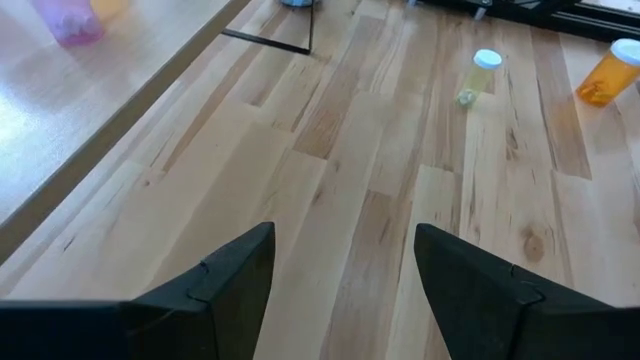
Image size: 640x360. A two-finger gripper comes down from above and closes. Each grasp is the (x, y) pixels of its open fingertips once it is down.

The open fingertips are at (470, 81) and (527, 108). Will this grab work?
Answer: No

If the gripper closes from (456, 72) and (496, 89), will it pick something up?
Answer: Yes

